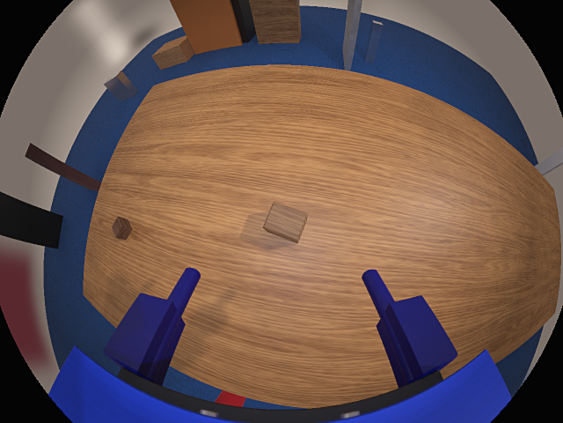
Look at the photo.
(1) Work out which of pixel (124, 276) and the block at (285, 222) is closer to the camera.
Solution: block at (285, 222)
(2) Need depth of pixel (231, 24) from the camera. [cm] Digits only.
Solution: 125.8
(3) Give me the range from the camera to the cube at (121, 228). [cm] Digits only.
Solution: 22.4
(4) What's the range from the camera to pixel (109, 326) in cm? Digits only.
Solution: 89.8
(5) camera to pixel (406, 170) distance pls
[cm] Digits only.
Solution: 22.7
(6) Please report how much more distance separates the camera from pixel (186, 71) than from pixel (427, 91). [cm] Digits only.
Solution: 37.3
